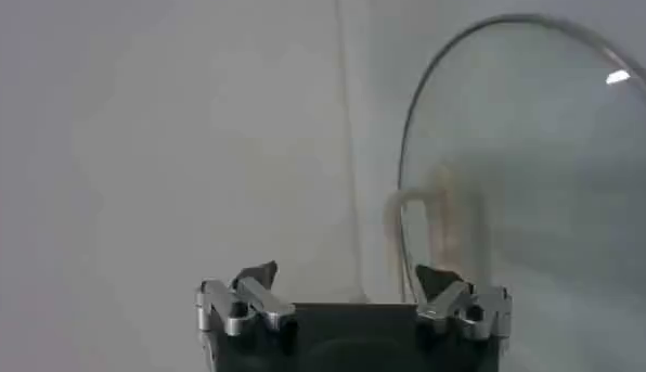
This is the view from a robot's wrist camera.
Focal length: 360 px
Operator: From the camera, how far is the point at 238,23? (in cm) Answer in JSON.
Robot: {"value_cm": 56.1}
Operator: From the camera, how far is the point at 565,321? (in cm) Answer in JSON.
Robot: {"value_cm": 20.1}
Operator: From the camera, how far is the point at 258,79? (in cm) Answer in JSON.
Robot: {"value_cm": 57.6}
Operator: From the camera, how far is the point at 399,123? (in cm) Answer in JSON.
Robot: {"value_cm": 39.0}
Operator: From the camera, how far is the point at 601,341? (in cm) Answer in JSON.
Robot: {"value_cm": 18.0}
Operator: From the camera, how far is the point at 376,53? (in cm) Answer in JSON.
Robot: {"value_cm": 42.6}
